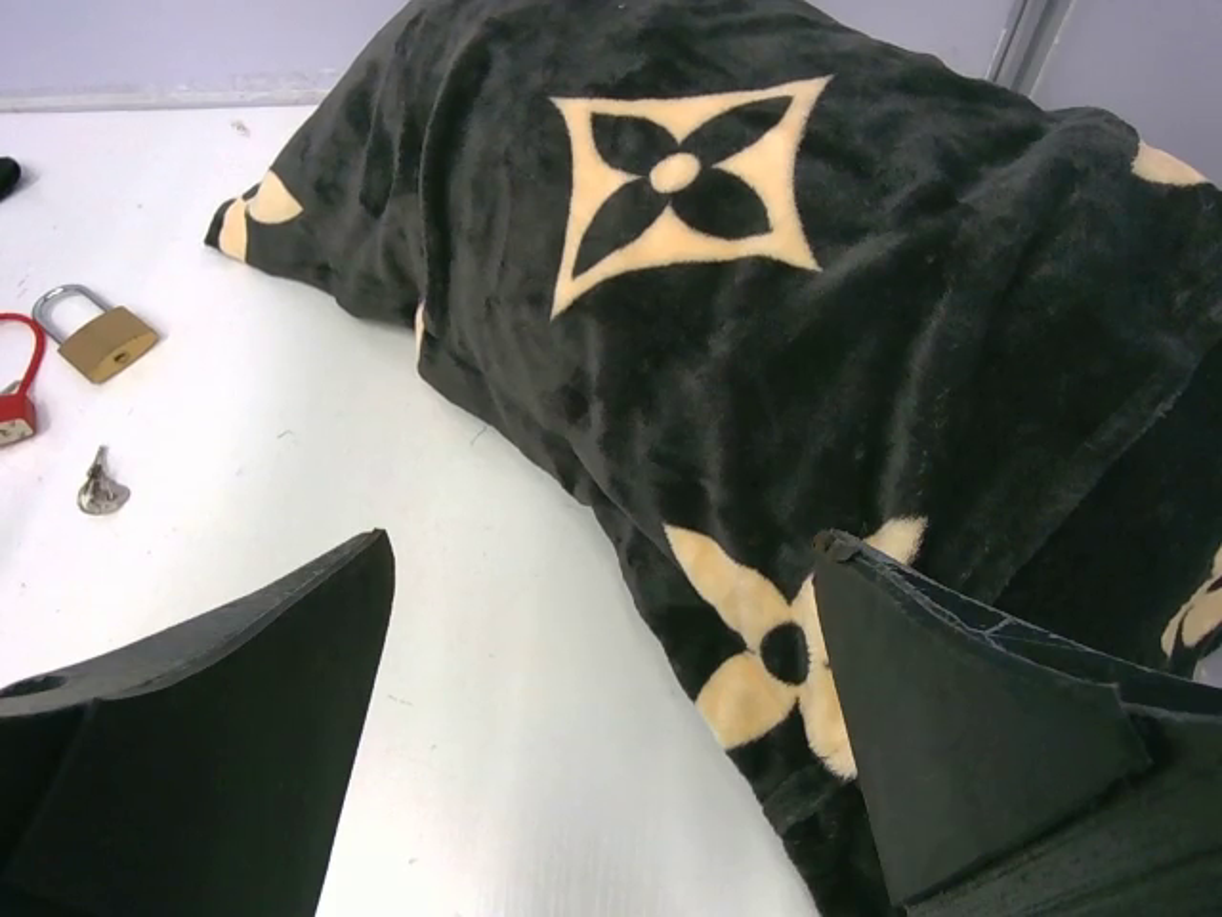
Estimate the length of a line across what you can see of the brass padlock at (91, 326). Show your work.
Actual size ≈ 4.9 cm
Endpoints: (63, 354), (112, 306)
Size in pixels = √((112 − 63)² + (354 − 306)²) = 69 px
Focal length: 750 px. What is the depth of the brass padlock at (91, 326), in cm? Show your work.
Distance from the camera = focal length × actual size ÷ size in pixels = 750 × 4.9 ÷ 69 = 53.3 cm
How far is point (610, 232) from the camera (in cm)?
33.7
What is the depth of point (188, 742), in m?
0.077
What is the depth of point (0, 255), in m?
0.626
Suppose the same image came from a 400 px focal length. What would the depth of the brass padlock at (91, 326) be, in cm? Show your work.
Distance from the camera = focal length × actual size ÷ size in pixels = 400 × 4.9 ÷ 69 = 28.4 cm
